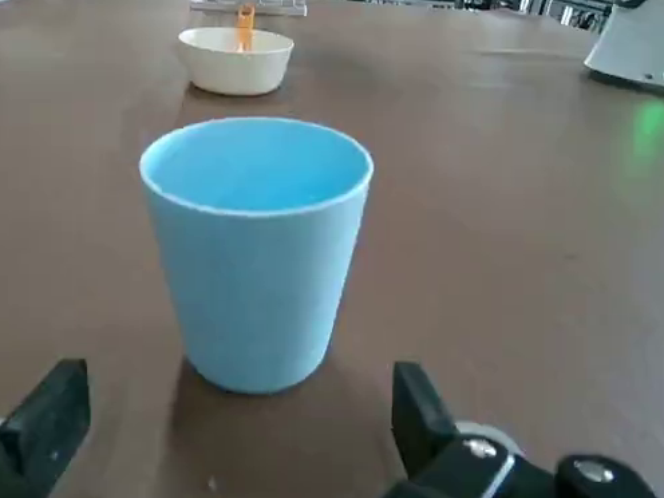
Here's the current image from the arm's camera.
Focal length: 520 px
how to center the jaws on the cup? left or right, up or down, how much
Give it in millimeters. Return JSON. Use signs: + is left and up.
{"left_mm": -4, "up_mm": 38}
